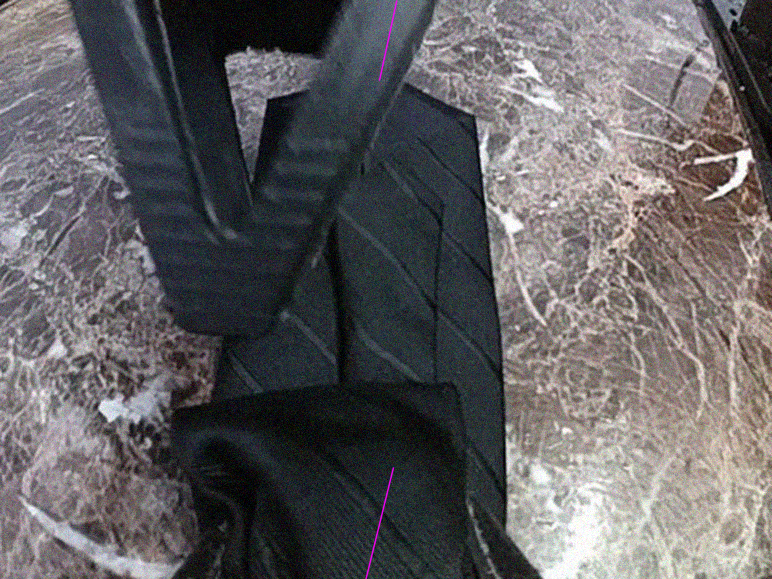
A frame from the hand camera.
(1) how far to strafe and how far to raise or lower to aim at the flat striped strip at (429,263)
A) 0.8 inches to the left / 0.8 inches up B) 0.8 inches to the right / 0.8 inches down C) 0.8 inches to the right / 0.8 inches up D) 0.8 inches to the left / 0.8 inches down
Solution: C
